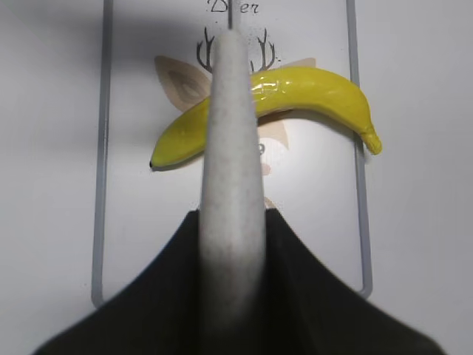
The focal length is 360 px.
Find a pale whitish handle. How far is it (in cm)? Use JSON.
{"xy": [232, 245], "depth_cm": 9.1}
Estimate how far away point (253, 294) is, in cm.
8.9
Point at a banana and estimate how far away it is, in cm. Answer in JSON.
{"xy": [294, 88], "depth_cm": 27.9}
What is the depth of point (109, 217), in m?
0.29
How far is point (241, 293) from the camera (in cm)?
8.8
